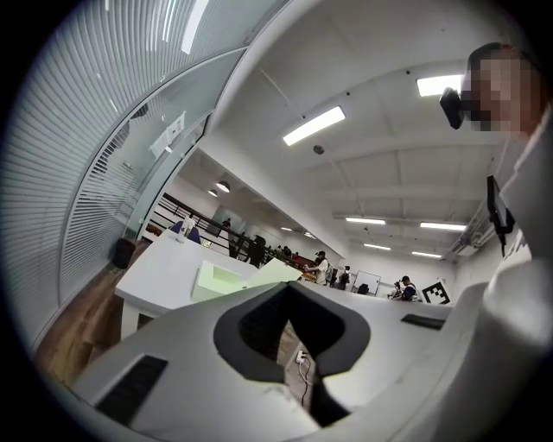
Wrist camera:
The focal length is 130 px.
With the spot at (169,155) as zero, what's the depth of the spot at (209,152)? Use metres.

1.00 m.

From where the camera is, is the box @ (223,279) the more distant one compared to the spot at (189,241)?

No.

How far away from the viewer does the spot at (335,142) sit? Use metres.

2.55 m.

Between the spot at (308,188) and the spot at (247,173), which is nearer the lens?

The spot at (247,173).

What distance is the spot at (246,276) from the camera at? Use metres.

0.92 m.

how far is it the spot at (308,188) to the box @ (223,279)
Use metres.

4.10 m.

How far would I have to move to get from the spot at (189,241) to the spot at (209,152) in a straight line? Use metres.

2.13 m.

